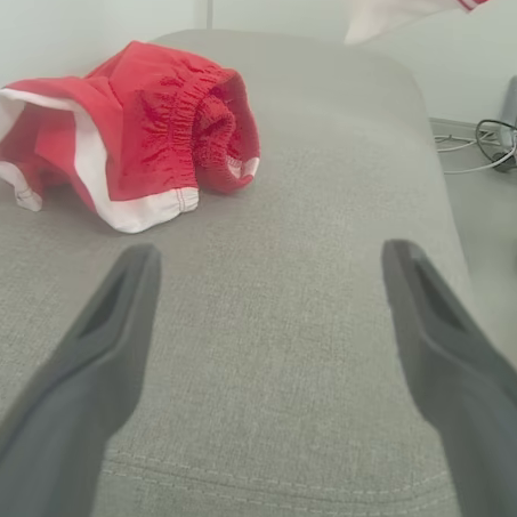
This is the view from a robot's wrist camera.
As a diptych made by cutting this image in two, which panel omits the clothing, left or right?
=> Right.
Which half of the photo would you search to find the clothing, left or right?
=> Left.
